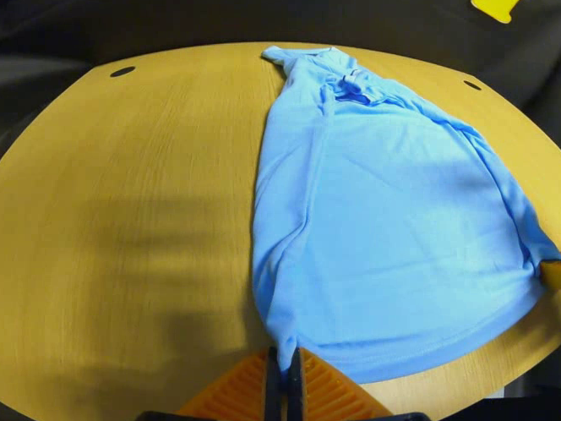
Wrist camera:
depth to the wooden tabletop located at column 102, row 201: 20.3 cm
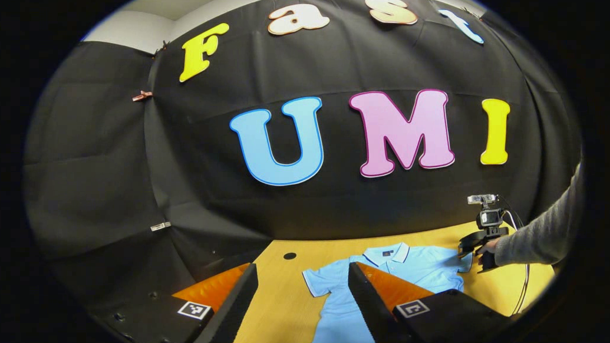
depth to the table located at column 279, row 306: 39.7 cm
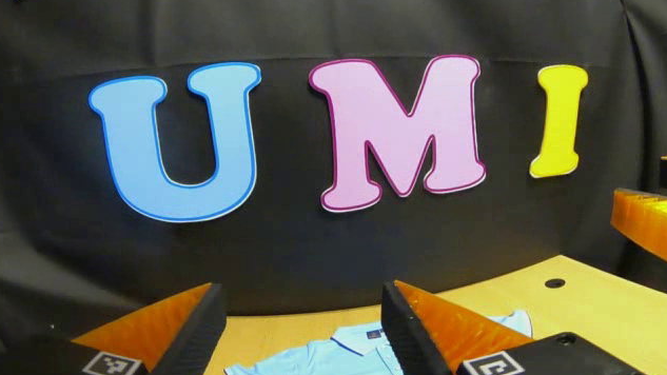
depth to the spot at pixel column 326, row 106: 58.8 cm
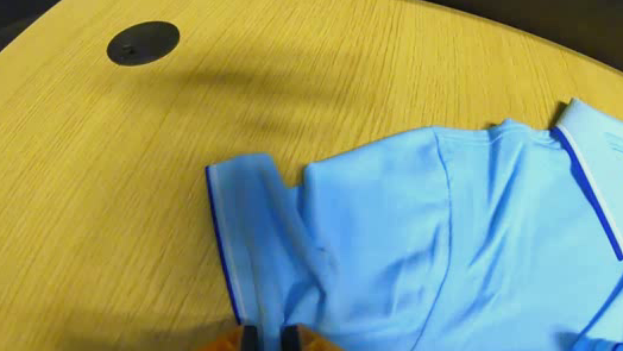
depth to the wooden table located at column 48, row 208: 16.8 cm
